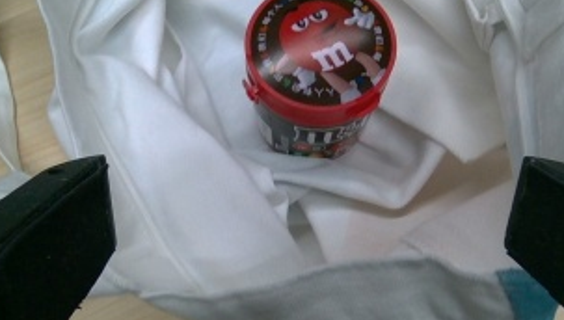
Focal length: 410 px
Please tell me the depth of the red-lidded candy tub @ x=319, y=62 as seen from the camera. About 16.5 centimetres.
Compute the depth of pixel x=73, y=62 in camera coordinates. About 19.3 centimetres.
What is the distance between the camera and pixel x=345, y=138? About 19.4 centimetres.
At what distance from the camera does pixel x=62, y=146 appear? About 25.1 centimetres.
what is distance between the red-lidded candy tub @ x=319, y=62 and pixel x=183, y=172 About 7.4 centimetres.
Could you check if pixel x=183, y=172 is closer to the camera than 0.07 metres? No.
